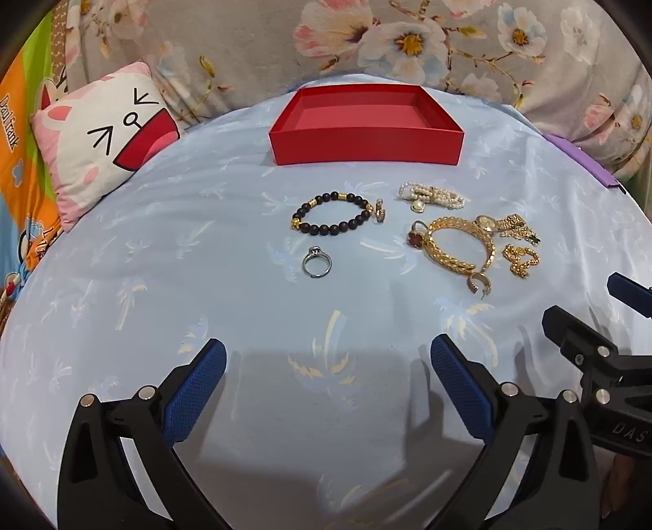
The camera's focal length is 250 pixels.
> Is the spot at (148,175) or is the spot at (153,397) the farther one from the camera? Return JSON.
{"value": "spot at (148,175)"}
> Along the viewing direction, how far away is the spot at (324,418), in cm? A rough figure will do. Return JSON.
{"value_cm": 11}
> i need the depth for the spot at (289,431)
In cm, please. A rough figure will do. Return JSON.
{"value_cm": 10}
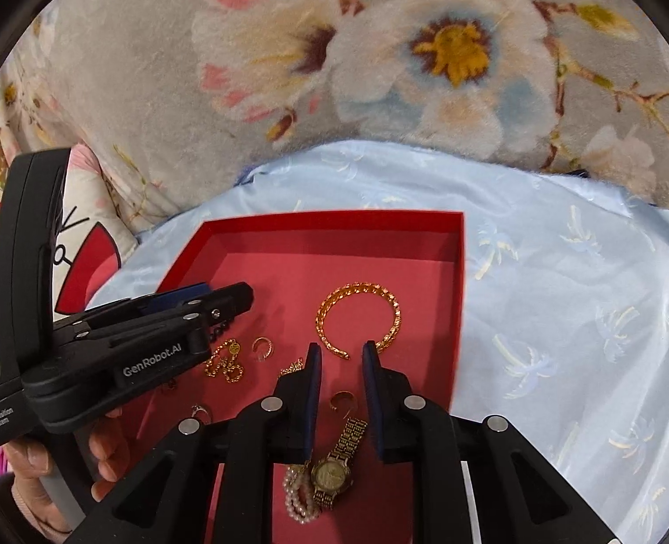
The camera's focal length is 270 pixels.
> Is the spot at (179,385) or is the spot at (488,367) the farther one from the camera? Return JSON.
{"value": "spot at (179,385)"}
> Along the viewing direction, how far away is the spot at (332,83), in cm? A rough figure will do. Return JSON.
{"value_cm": 21}
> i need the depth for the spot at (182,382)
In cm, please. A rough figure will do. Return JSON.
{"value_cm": 20}
